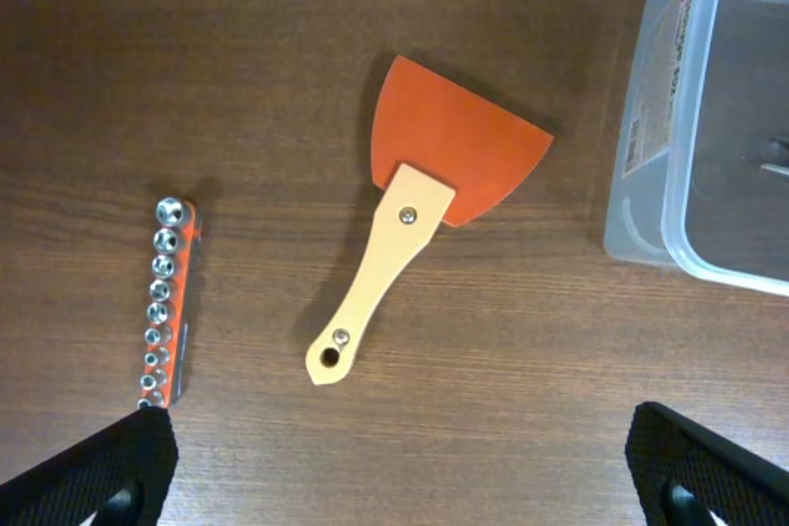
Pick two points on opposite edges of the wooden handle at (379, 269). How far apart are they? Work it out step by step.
Actual size: about 12.7 cm
Opposite edges: (318, 385), (428, 177)
Size in the image = sqrt((428 - 318)^2 + (385 - 177)^2) = 235 px
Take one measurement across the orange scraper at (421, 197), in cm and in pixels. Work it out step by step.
Actual size: about 17.7 cm
Opposite edges: (324, 383), (475, 96)
Size in the image = sqrt((475 - 324)^2 + (383 - 96)^2) = 324 px
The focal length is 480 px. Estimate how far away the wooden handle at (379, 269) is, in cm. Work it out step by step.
Distance from the camera = focal length * actual size / size in the image = 480 * 12.7 / 235 = 25.9 cm
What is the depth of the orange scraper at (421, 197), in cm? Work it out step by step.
Distance from the camera = focal length * actual size / size in the image = 480 * 17.7 / 324 = 26.2 cm
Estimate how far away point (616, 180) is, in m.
0.273
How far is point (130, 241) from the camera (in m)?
0.284
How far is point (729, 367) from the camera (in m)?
0.266
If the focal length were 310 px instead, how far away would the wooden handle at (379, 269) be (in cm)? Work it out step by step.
Distance from the camera = focal length * actual size / size in the image = 310 * 12.7 / 235 = 16.8 cm
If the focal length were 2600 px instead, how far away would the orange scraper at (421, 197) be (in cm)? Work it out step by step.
Distance from the camera = focal length * actual size / size in the image = 2600 * 17.7 / 324 = 142.0 cm
